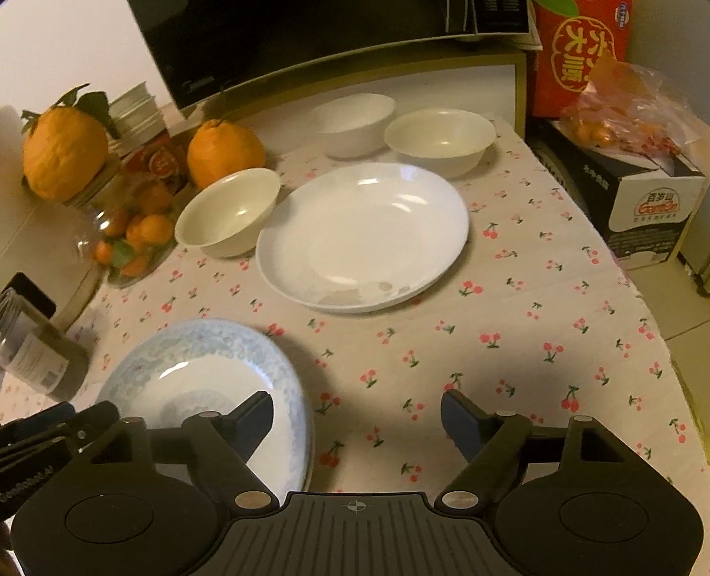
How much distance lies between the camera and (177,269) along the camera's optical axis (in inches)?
13.43

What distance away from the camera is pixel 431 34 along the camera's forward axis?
1.063ft

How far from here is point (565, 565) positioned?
0.107 feet

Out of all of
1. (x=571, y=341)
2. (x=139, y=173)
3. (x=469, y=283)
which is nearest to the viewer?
(x=571, y=341)

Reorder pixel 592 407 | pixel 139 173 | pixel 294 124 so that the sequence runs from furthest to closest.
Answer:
pixel 294 124 → pixel 139 173 → pixel 592 407

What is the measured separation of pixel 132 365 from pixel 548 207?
1.233 feet

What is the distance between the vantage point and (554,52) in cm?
44.5

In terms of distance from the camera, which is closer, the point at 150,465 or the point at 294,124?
the point at 150,465

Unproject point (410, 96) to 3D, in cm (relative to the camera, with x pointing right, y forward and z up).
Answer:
(7.5, 42.8, 26.3)

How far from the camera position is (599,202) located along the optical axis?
0.476 meters

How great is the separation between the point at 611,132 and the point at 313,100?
472 mm

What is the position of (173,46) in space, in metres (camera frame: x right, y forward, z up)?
(-0.205, 0.293, 0.279)

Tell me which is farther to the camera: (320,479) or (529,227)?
(529,227)

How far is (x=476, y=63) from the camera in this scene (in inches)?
15.41

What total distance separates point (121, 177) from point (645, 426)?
50.9 cm

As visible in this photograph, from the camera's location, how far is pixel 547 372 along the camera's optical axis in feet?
0.646

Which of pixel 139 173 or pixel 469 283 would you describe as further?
pixel 139 173

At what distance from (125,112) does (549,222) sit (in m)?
0.478

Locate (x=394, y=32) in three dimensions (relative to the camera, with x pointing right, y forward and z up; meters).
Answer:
(0.044, 0.322, 0.290)

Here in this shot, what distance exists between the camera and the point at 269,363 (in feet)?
0.717

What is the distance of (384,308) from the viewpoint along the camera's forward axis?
25.7cm

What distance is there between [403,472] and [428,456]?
0.017 meters

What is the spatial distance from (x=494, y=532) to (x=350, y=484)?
0.159 metres
